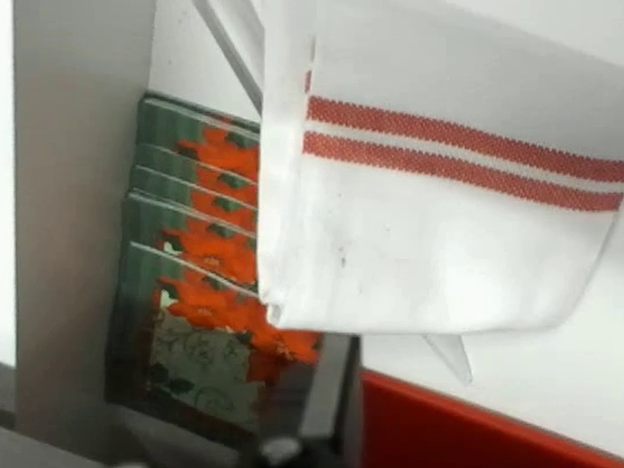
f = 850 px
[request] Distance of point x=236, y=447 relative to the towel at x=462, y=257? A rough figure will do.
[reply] approximately 8 in
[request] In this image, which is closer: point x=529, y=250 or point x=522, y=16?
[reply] point x=522, y=16
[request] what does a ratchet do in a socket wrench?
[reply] it lets the handle swing back without turning the bolt the other way.
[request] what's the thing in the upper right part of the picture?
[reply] it's a white cloth with two red stripes.
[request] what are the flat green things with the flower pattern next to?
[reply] a grey panel on their left
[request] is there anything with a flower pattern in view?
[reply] yes, there are flat green things with orange-red flowers on them.
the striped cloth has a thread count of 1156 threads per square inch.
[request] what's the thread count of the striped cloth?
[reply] 1156 threads per square inch
